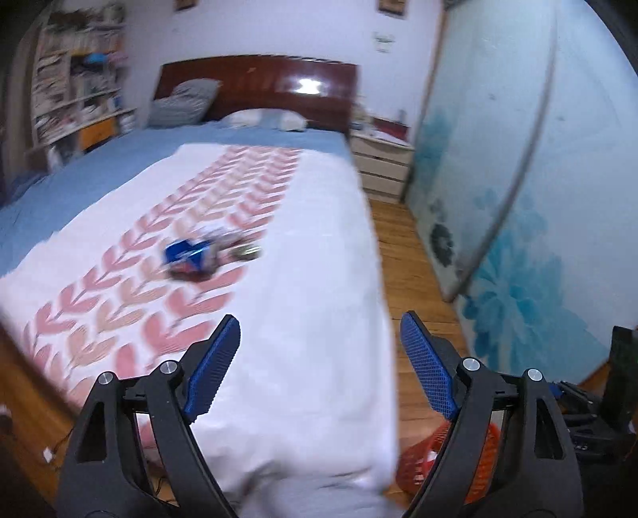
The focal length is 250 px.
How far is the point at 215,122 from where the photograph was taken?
1.553 m

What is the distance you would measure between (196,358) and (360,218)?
62.7cm

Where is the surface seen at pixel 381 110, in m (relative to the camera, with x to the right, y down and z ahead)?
(0.531, -1.251, 1.795)

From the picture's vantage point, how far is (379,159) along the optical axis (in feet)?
5.668

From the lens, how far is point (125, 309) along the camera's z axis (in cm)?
28.3

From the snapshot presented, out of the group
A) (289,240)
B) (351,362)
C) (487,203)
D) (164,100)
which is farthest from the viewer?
(164,100)

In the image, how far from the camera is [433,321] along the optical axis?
1038 mm

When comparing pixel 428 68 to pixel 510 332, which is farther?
pixel 428 68

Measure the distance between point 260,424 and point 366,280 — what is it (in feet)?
1.053

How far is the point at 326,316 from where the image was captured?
0.346 meters

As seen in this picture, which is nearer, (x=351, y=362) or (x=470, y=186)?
(x=351, y=362)

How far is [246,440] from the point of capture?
0.581 feet

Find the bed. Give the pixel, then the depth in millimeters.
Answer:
[319,259], 456 millimeters

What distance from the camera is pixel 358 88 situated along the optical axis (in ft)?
5.552

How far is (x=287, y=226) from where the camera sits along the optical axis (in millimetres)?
548

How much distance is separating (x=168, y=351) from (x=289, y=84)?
2.013m

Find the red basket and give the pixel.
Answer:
[422,458]

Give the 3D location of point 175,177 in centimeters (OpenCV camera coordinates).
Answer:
(-51.1, -28.2, 73.2)

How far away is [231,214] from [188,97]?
5.307 feet
